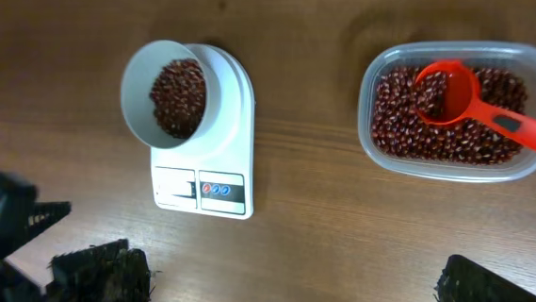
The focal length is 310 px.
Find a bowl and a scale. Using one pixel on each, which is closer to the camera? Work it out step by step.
Bowl: pixel (154, 57), depth ≈ 35.9 cm
Scale: pixel (202, 171), depth ≈ 40.7 cm
Compare the depths: 35.9 < 40.7
Closer: bowl
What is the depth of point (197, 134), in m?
0.341
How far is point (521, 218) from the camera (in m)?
0.319
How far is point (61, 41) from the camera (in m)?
0.496
